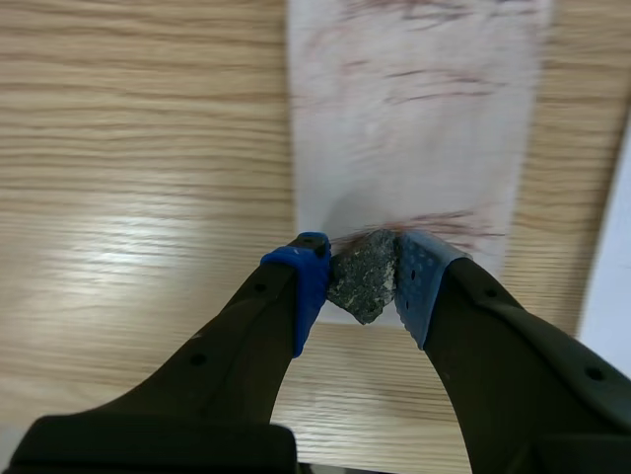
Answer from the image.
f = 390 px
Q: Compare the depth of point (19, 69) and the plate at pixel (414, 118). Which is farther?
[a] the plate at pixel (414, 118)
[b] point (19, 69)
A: b
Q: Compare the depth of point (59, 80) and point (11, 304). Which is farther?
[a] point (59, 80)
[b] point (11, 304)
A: b
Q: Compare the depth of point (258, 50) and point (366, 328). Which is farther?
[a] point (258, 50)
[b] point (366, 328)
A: b
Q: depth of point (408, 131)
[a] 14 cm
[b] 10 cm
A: b
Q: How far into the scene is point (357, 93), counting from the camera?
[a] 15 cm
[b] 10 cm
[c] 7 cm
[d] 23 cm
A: b
